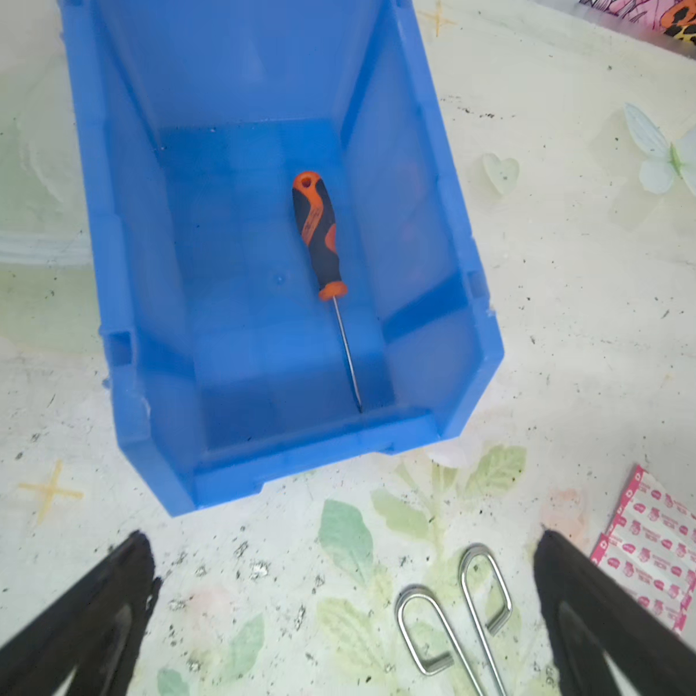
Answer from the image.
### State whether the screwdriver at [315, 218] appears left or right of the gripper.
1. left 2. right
1. left

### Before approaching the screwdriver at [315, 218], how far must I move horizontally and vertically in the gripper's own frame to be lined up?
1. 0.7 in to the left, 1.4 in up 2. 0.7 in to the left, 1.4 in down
1. 0.7 in to the left, 1.4 in up

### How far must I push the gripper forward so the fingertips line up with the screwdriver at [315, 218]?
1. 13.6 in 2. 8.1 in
2. 8.1 in

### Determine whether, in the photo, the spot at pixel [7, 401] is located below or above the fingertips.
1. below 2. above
2. above

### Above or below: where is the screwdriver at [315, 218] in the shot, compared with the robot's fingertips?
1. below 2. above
2. above

